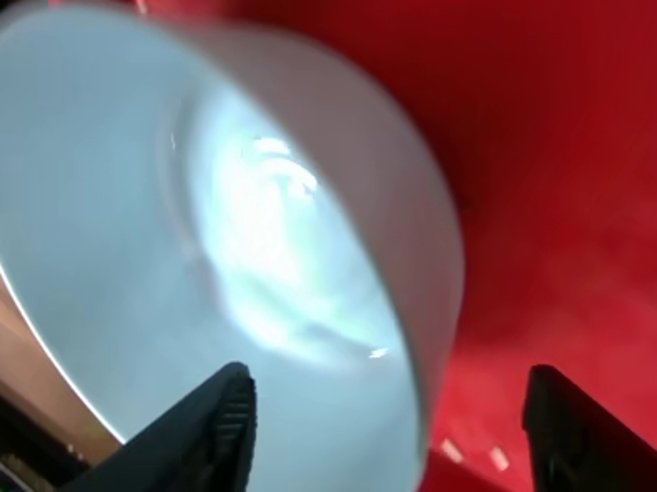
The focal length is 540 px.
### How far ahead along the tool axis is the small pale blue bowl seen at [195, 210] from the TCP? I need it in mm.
around 65 mm

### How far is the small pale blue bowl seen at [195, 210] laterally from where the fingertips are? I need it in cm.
left 6 cm

